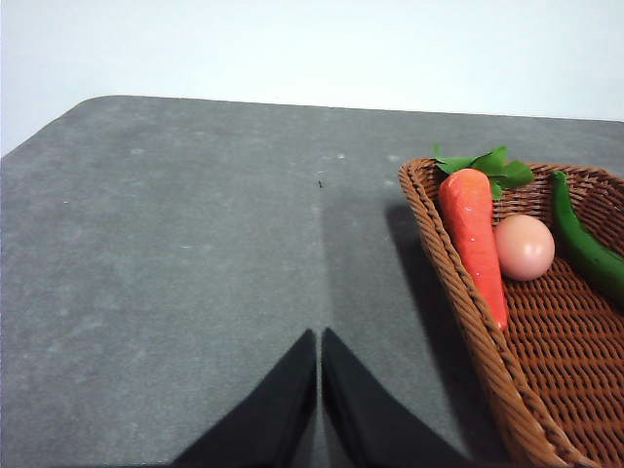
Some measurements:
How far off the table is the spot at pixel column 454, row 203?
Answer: Its height is 0.056m.
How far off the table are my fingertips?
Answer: I'd estimate 0.120m.
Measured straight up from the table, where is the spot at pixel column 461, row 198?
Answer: Its height is 0.061m.
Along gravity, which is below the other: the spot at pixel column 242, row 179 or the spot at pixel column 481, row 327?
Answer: It's the spot at pixel column 242, row 179.
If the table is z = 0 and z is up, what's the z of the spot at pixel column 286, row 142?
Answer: Its height is 0.000m.
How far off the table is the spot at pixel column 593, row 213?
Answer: Its height is 0.034m.
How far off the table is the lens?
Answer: The camera is at 0.212m.
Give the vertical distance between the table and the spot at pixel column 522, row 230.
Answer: It's 0.051m up.
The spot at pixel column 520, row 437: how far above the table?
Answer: Its height is 0.059m.
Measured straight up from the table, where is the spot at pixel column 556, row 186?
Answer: Its height is 0.054m.
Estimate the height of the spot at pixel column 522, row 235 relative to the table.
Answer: Its height is 0.049m.
